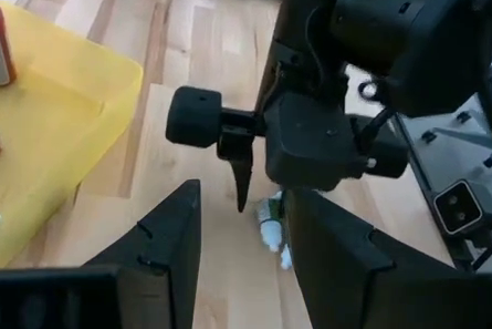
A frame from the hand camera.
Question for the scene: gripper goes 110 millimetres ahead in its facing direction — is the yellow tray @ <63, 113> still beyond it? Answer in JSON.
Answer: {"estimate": true}
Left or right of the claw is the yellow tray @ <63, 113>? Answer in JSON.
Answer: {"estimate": "left"}
